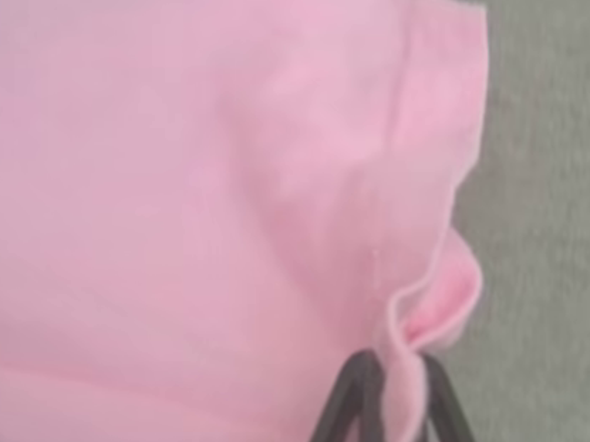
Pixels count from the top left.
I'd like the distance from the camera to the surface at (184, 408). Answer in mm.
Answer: 150 mm
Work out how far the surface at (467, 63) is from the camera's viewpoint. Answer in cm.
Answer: 18.0 cm
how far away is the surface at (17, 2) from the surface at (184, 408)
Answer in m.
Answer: 0.123 m
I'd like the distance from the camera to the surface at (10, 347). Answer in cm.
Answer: 16.0 cm
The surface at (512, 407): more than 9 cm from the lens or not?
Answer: yes
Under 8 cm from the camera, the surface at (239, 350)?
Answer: no
